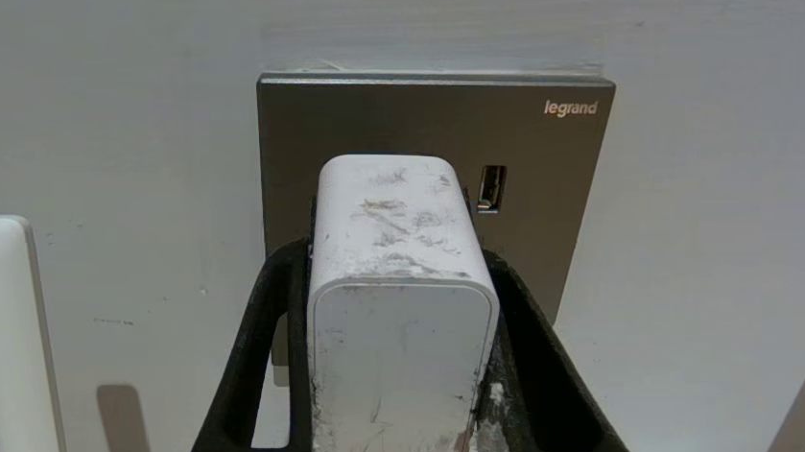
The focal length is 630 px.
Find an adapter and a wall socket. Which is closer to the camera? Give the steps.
Adapter: pixel (399, 357), depth ~ 10.5 cm
Wall socket: pixel (433, 127), depth ~ 14.9 cm
Comparison: 10.5 < 14.9
Closer to the camera: adapter
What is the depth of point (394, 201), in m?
0.114
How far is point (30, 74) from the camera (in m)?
0.152
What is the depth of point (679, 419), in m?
0.217
